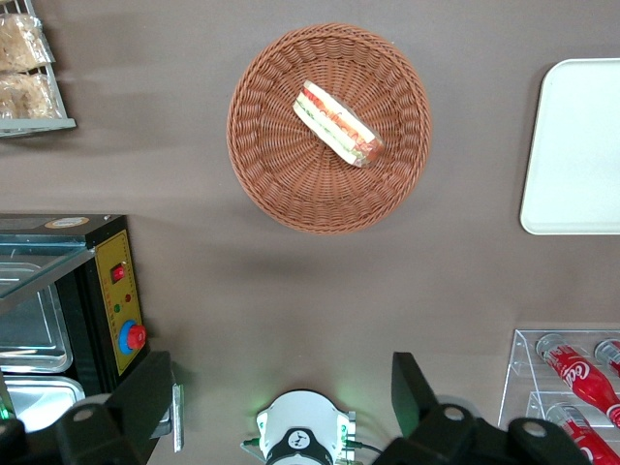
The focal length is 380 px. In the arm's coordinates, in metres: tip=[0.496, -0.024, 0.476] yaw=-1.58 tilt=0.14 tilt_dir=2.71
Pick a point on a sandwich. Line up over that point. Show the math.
Sandwich: pixel (336, 120)
Spot straight below the gripper: (319, 186)
Offset right in the image ≈ 0.026 m
Offset up in the image ≈ 0.101 m
Image right, in the arm's axes = (cos(yaw), sin(yaw)) = (cos(-1.58), sin(-1.58)) = (-0.009, -1.000)
Image up, in the arm's axes = (-sin(yaw), cos(yaw)) = (1.000, -0.009)
Move = offset right · image right + offset up · image up = 0.026 · (-0.009, -1.000) + 0.101 · (1.000, -0.009) = (0.101, -0.027) m
Target = tip + move = (0.496, -0.024) + (0.101, -0.027) = (0.597, -0.051) m
Distance to move = √(0.101² + (-0.027)²) = 0.105 m
Already lined up (within 0.02 m)? 0.105 ≥ 0.02, so no
